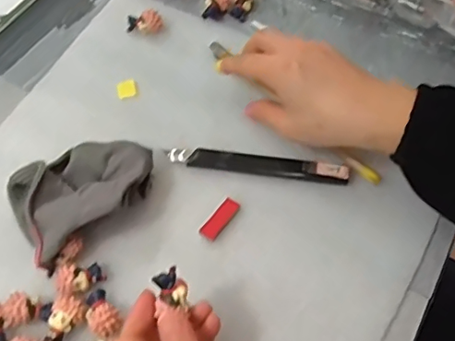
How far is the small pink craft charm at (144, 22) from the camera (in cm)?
46.4
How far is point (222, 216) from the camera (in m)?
0.38
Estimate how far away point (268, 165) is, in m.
0.39
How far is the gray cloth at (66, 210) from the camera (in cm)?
36.9
